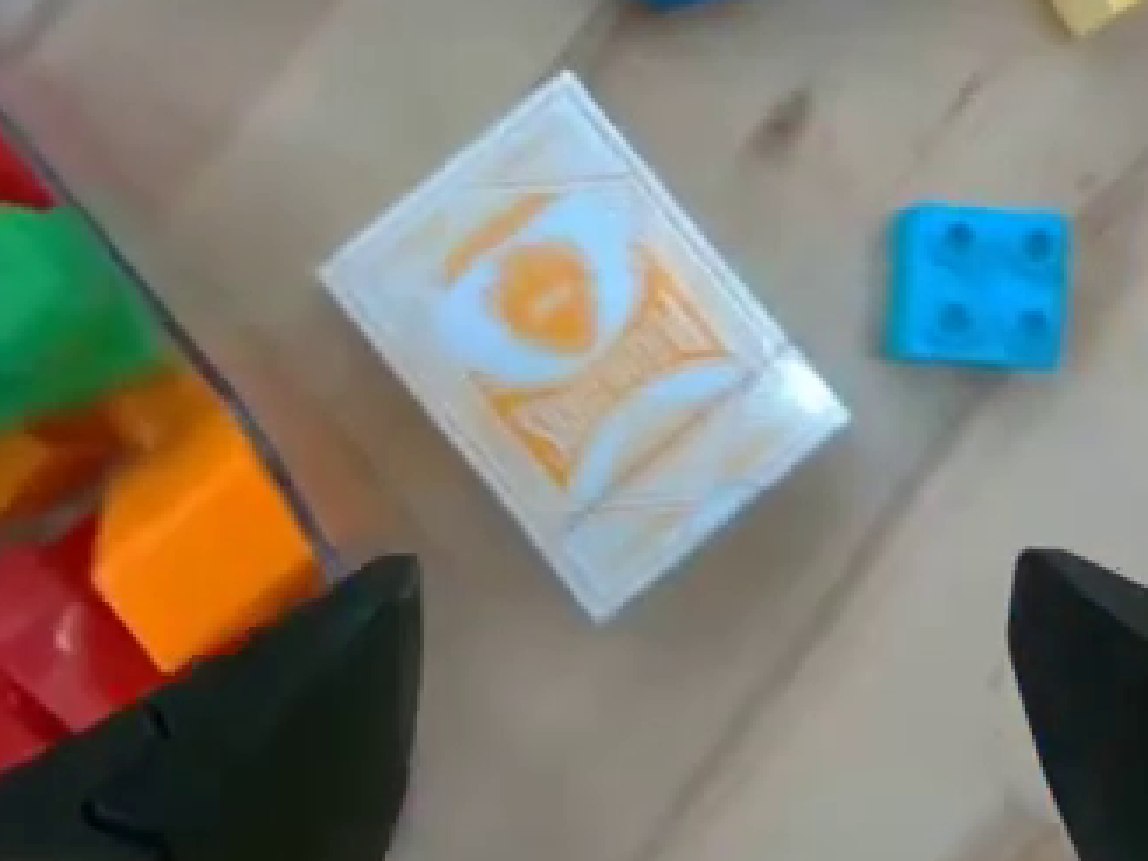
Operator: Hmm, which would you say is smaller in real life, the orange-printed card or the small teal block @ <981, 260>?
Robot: the small teal block
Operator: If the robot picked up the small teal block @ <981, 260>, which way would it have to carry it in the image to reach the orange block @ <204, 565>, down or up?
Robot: down
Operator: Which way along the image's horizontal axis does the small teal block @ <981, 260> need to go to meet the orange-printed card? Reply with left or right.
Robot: left
